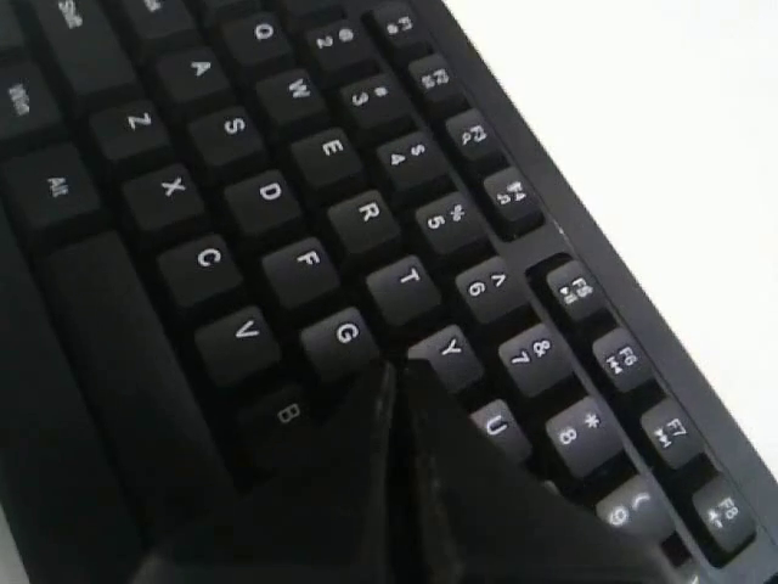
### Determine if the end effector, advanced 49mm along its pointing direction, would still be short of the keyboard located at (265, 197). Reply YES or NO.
NO.

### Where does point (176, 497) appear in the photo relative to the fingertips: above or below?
Below.

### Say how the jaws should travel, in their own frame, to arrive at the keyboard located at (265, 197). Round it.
Left by 3cm; up by 4cm; forward by 3cm.

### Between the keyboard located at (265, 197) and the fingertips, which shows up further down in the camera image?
The fingertips.

